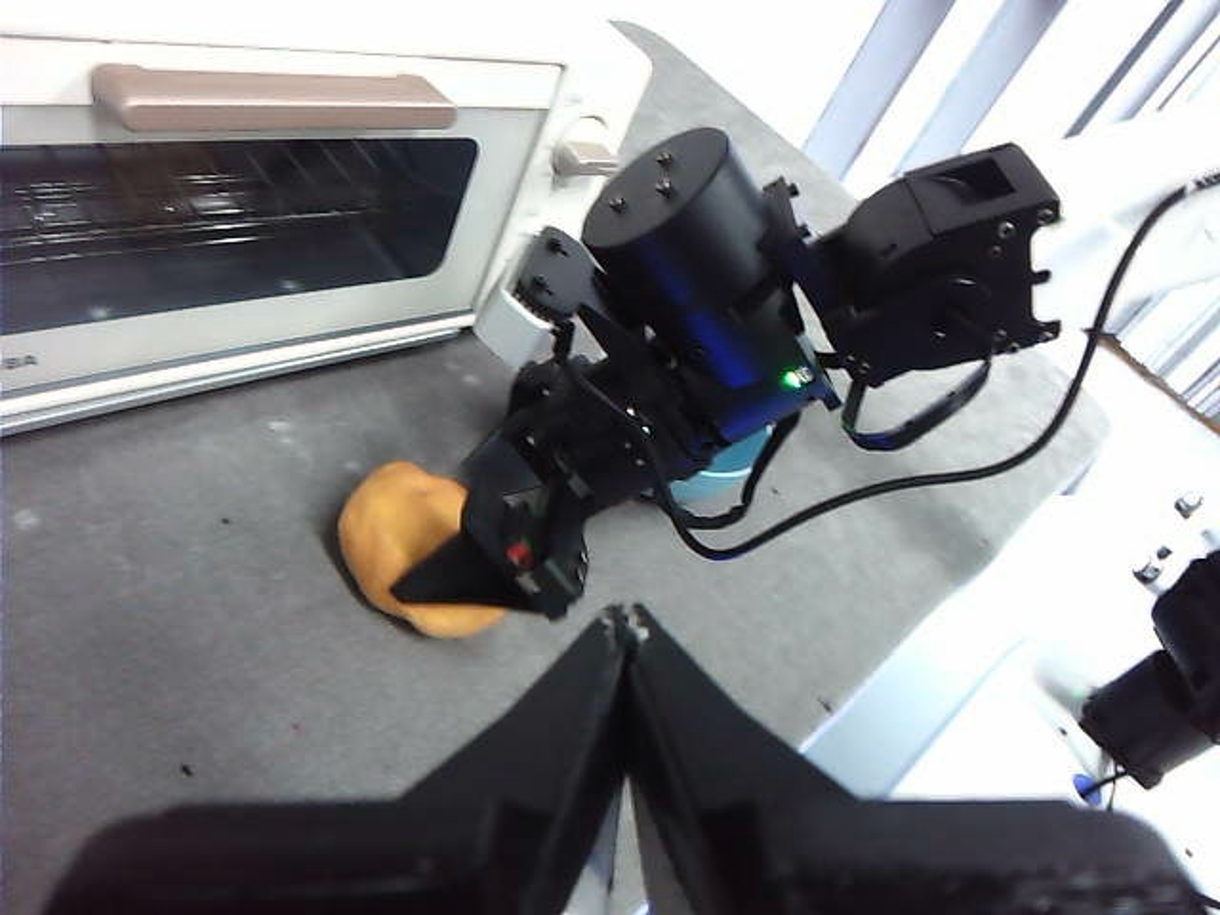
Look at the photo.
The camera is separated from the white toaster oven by 44 cm.
